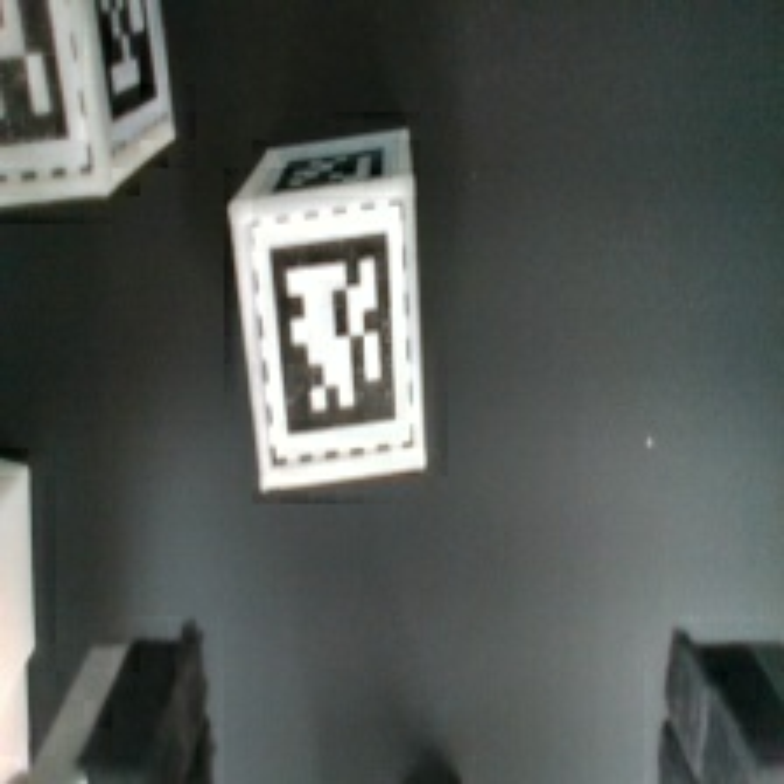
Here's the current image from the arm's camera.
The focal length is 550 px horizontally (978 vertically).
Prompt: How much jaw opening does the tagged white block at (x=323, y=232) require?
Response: 0.030 meters

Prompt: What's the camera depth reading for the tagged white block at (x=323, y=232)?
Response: 0.093 meters

